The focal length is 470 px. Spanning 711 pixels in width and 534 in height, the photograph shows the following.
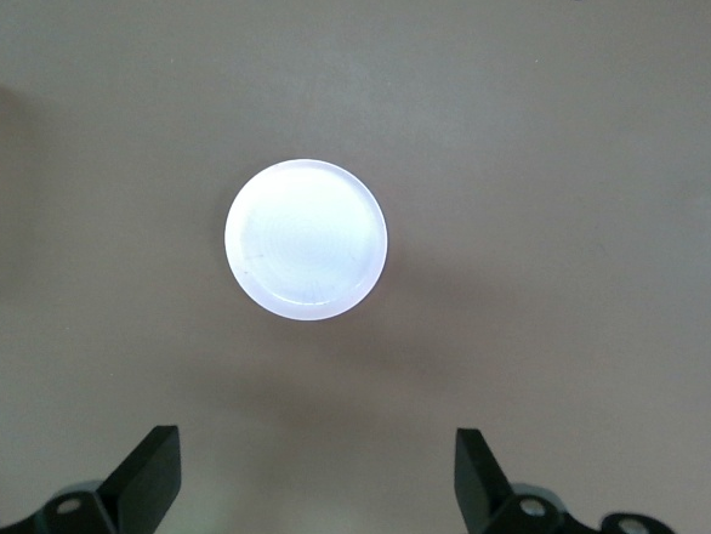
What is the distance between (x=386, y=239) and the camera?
53.0 centimetres

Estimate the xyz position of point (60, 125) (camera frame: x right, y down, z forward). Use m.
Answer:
(-0.337, -0.161, 0.530)

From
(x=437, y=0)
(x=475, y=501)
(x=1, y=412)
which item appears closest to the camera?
(x=475, y=501)

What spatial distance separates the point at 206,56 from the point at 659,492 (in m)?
0.764

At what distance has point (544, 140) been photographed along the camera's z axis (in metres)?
0.516

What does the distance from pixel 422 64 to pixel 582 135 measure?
0.192 m

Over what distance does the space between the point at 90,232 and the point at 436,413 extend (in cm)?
47.4

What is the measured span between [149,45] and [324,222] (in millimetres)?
271

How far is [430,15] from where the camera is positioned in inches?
19.44

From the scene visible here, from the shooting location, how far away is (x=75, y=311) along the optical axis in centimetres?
57.6

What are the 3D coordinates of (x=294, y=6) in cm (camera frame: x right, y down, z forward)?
(-6.5, -27.6, 49.6)

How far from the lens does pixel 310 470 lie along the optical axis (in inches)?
24.06

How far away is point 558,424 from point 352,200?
37.8cm

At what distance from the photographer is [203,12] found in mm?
500

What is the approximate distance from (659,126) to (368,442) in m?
0.500

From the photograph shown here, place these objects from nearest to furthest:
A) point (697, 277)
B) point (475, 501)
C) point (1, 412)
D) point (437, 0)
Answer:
point (475, 501)
point (437, 0)
point (697, 277)
point (1, 412)

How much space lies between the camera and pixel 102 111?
20.68 inches

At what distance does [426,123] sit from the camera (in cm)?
51.7

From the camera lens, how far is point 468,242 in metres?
0.542

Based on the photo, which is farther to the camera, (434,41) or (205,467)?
(205,467)

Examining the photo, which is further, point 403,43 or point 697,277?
point 697,277

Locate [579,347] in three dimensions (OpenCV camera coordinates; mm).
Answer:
(269, 97, 563)
